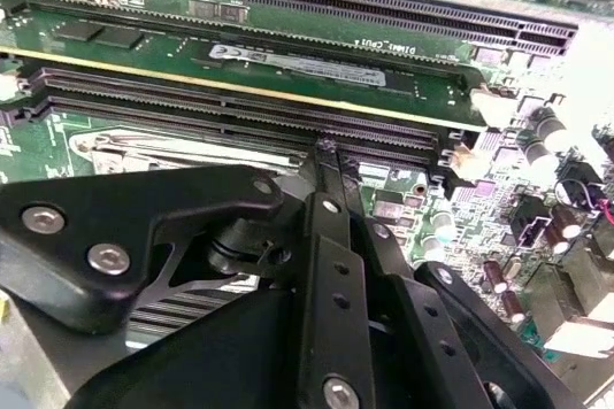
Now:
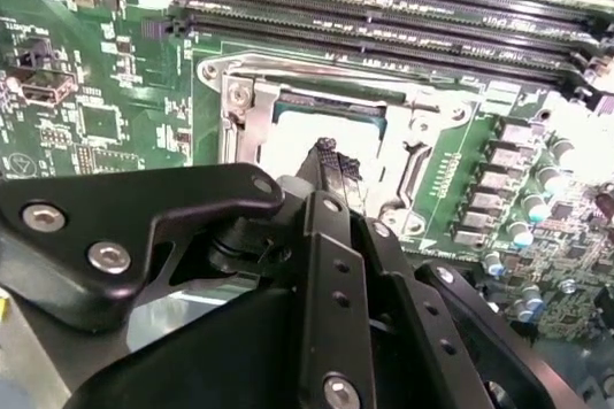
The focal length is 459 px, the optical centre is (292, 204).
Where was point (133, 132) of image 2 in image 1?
hidden
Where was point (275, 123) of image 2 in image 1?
hidden
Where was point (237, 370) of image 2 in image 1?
on the gripper
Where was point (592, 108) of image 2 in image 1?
[448, 197]
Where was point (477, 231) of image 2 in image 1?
hidden
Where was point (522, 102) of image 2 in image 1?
[395, 178]
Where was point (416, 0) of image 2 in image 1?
[269, 85]
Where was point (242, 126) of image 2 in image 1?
hidden
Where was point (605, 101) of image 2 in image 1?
[459, 192]
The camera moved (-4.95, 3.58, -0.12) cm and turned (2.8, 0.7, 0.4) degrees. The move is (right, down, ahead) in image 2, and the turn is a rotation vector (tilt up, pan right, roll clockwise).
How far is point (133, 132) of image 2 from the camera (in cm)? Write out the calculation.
In image 1: hidden, so can't triangulate
Depth by eye ≈ 18.9 cm
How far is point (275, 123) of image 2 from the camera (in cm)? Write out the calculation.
In image 1: hidden, so can't triangulate
Depth by eye ≈ 17.3 cm
